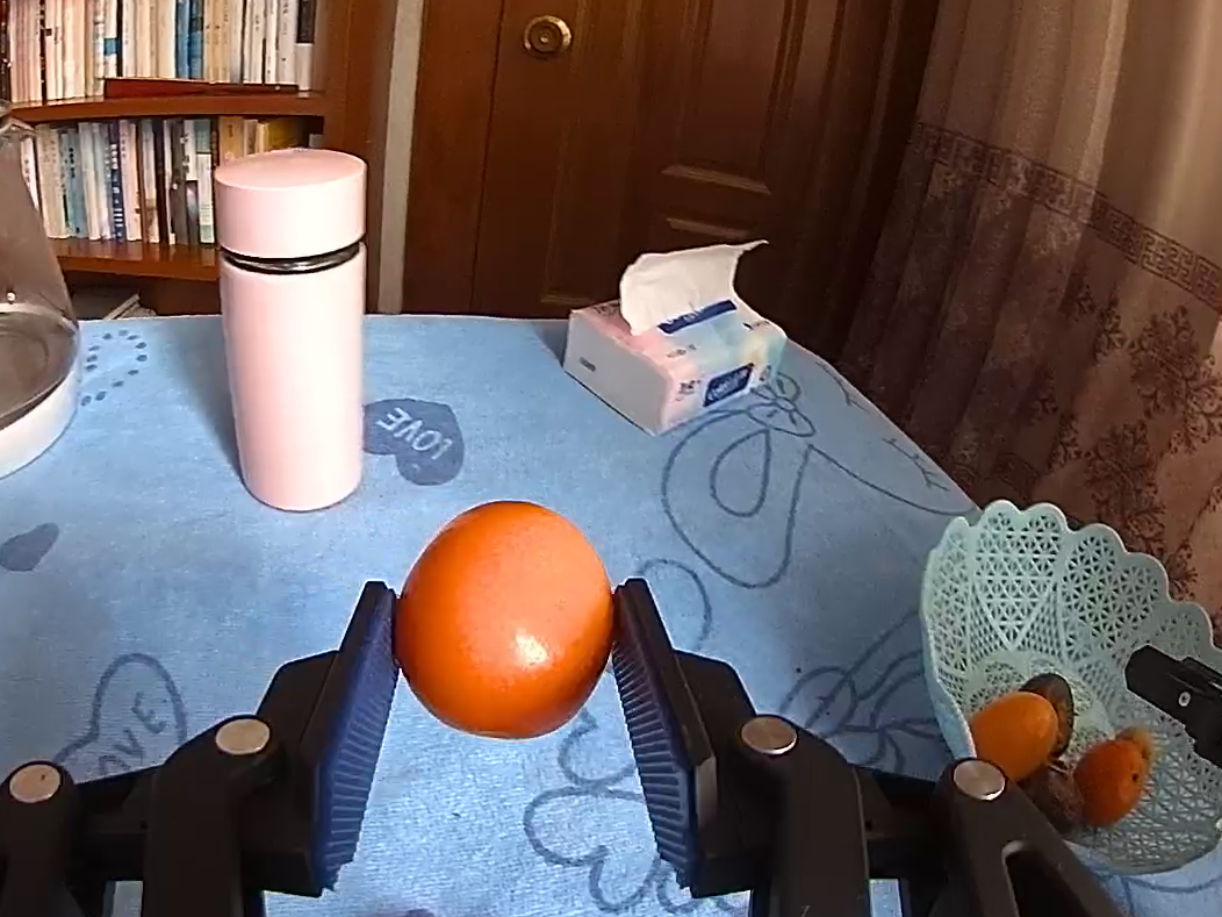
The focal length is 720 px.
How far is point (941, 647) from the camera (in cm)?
27.5
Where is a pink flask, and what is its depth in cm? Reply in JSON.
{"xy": [289, 214], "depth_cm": 25.6}
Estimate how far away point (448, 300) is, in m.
1.246
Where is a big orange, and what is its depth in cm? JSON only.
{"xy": [509, 607], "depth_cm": 10.5}
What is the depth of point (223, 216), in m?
0.261
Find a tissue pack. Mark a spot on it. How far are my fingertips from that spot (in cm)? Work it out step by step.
Where the fingertips would meet: pixel (504, 602), depth ≈ 13.1 cm
Tissue pack: pixel (670, 371), depth ≈ 40.5 cm
Forward = object depth - fingertip depth = 40.5 - 13.1 = 27.4 cm
Right of the fingertips ≈ 9.6 cm
Down from the fingertips ≈ -6.1 cm
Total distance = √(forward² + right² + down²) = √(27.4² + 9.6² + (-6.1)²) = 29.7 cm
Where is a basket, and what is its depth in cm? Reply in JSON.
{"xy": [1019, 596], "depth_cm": 30.1}
